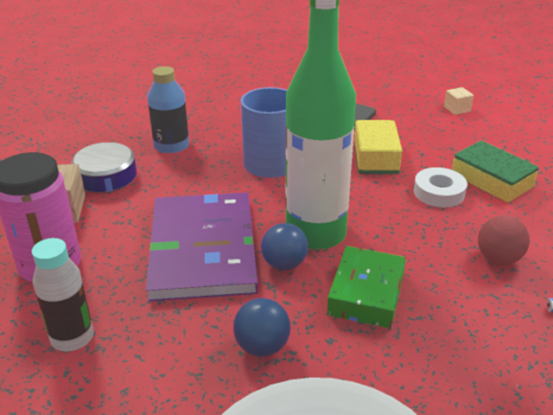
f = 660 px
Depth to the ball at (262, 327), please. Answer: about 61.9 centimetres
Based on this photo, what's the distance between the bottle at (168, 112) and the ball at (262, 327)? Answer: about 42.7 centimetres
I need to know which is nearer the camera, point (374, 352) or the bottle at (168, 112). Answer: point (374, 352)
If I'm looking through this camera, how far away is point (425, 279)? Answer: about 74.5 centimetres
I want to know how far point (0, 183) is from the camera. Answer: about 66.9 centimetres
What's the camera depth reading for point (244, 46)? Answer: about 131.4 centimetres
Has point (85, 150) got more than 210 centimetres of space between it and the camera? Answer: nope
